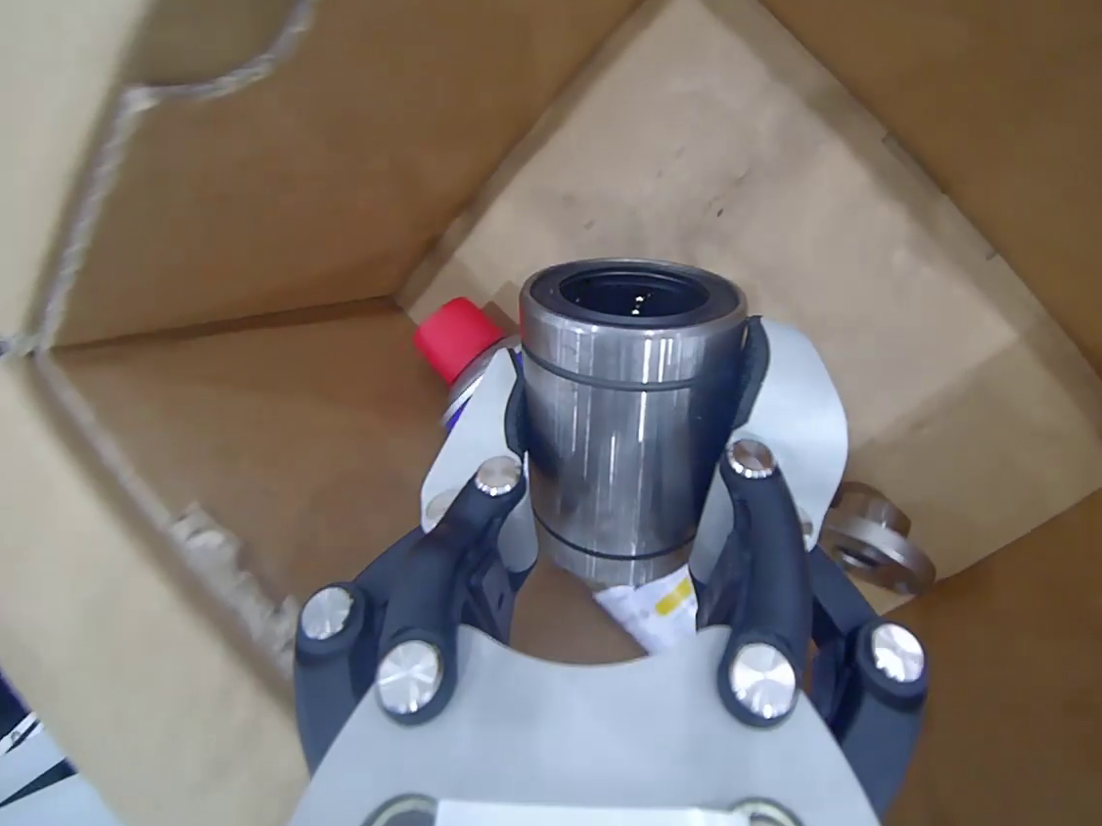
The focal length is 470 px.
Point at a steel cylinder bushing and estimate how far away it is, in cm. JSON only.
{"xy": [624, 404], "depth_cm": 9.3}
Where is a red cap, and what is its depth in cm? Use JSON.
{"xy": [456, 341], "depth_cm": 19.6}
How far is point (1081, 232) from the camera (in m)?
0.128
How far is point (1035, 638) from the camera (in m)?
0.163
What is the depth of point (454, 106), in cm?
16.3
